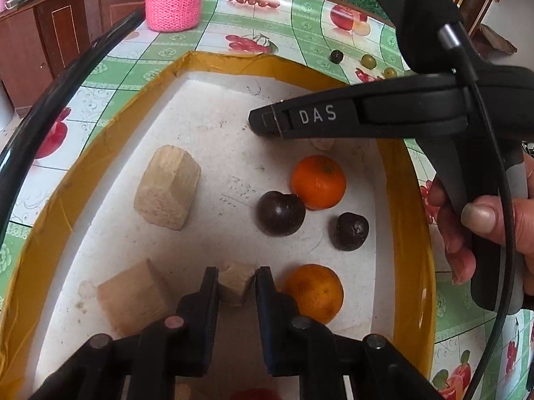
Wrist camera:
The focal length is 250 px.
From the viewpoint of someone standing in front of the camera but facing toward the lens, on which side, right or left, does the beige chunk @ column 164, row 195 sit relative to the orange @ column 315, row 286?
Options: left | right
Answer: right
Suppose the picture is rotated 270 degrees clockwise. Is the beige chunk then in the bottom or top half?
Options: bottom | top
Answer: bottom
